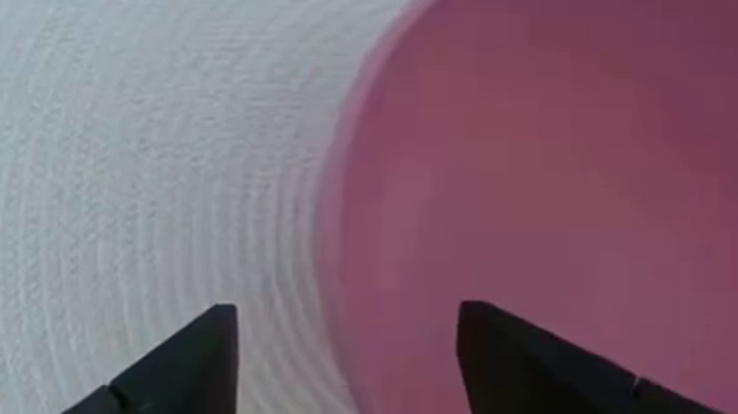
Moving straight along its axis, the tool tip reaches the level of the pink bowl seen at (608, 169) after 60mm.
The left-right offset of the pink bowl seen at (608, 169) with respect to the end effector is 74mm to the right.
